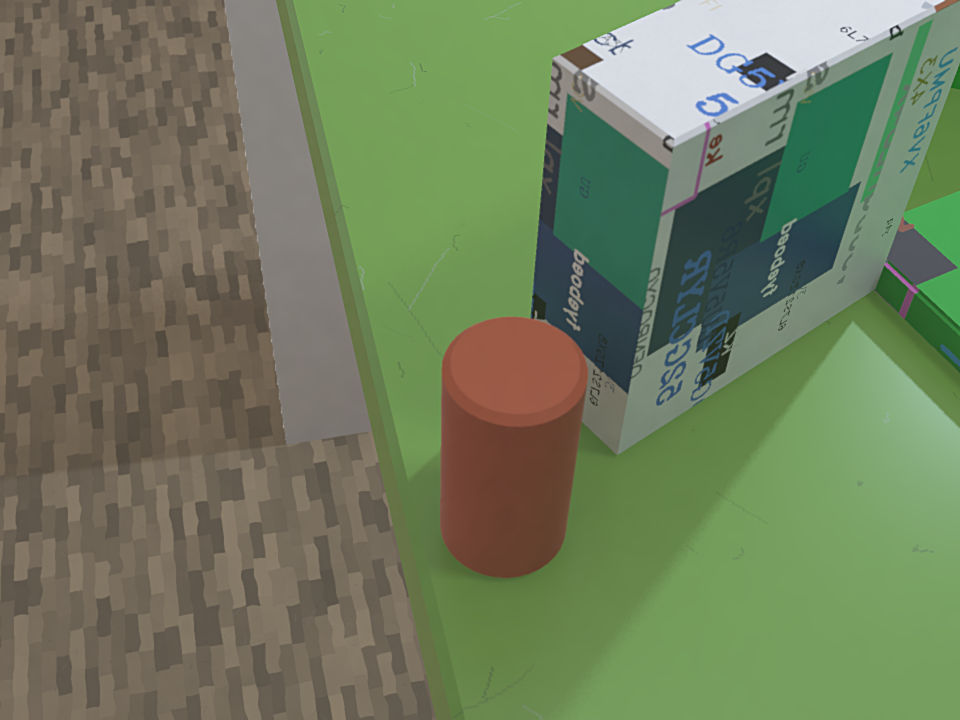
distance from camera to the spot at (749, 237): 23.0 cm
the box located at (727, 186) z distance from camera: 21.3 cm
the cylinder located at (509, 443) depth from viewpoint: 20.2 cm
